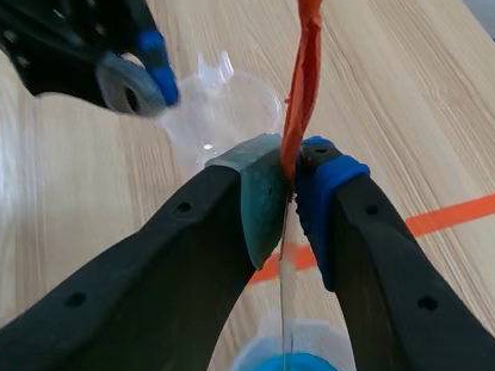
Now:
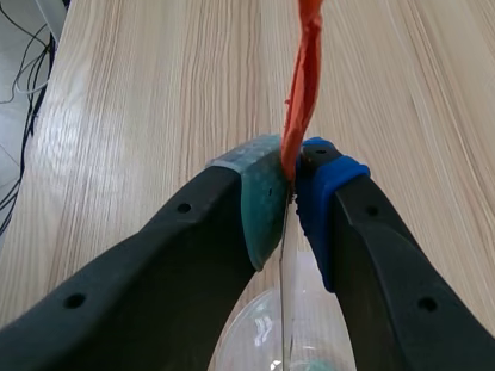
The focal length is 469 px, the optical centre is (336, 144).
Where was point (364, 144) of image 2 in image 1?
[251, 29]
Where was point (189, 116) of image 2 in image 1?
hidden
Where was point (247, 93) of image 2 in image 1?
[156, 2]
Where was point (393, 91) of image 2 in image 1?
out of view
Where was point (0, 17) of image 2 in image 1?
out of view
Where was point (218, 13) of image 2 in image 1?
out of view
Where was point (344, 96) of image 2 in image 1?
out of view
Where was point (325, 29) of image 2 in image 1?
out of view
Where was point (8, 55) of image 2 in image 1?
out of view
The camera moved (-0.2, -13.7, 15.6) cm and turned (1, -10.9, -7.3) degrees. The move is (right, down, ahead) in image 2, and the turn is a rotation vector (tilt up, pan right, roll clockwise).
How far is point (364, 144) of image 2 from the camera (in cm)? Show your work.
Same point in image 1: (251, 29)
Lens distortion: small
Without the rotation = (251, 29) rotated by (-1, 10.9, 7.3) degrees = (356, 35)
Shift in y = 35 - 144 = -109 px
Pixels from centre = 35 - 144 = -109 px
Depth = (focal length · move down - pixels from centre · move ahead) / shift = (469 · (-13.7) - (-109) · 15.6) / (-109) = (-6425.3 - (-1700.4)) / (-109) = -4724.9 / (-109) = 43.3 cm
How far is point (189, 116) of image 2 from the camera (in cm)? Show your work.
Same point in image 1: hidden, so can't triangulate
Estimated depth ≈ 43.1 cm
